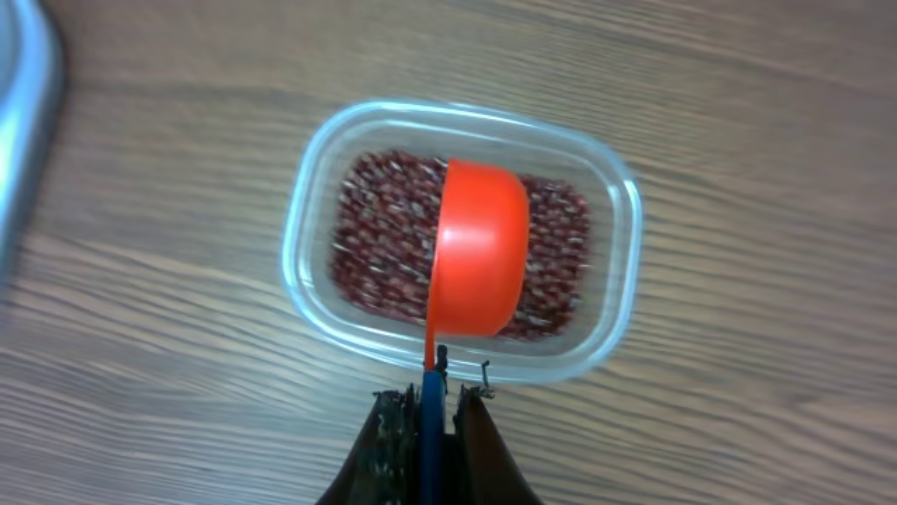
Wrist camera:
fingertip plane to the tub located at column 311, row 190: 127 millimetres
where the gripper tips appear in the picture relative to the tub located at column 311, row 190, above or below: below
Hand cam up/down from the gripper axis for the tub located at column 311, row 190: up
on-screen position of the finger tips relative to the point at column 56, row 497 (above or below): above
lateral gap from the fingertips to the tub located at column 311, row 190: left 61 millimetres
